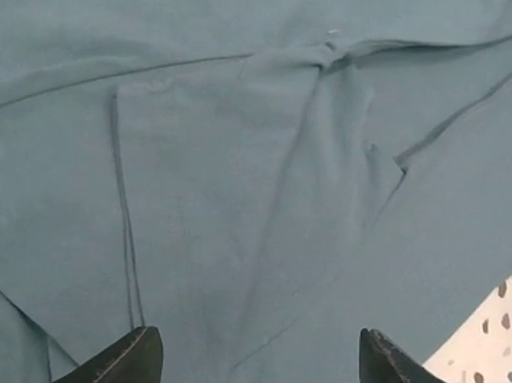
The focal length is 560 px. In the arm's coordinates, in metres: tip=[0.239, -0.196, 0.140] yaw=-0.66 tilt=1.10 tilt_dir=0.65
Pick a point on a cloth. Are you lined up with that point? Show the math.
Cloth: pixel (266, 182)
Going straight down, the gripper lands at: (137, 345)
Gap right in the image ≈ 0.065 m
Gap up in the image ≈ 0.089 m
Image right, in the arm's axes = (cos(yaw), sin(yaw)) = (cos(-0.66), sin(-0.66)) = (0.790, -0.613)
Image up, in the arm's axes = (-sin(yaw), cos(yaw)) = (0.613, 0.790)
Move = gap right × image right + gap up × image up = 0.065 × (0.790, -0.613) + 0.089 × (0.613, 0.790) = (0.106, 0.030) m
Goal = tip + move = (0.239, -0.196) + (0.106, 0.030) = (0.345, -0.166) m
Distance to move = √(0.106² + 0.030²) = 0.110 m
Lined up (within 0.02 m)? 0.110 ≥ 0.02, so no
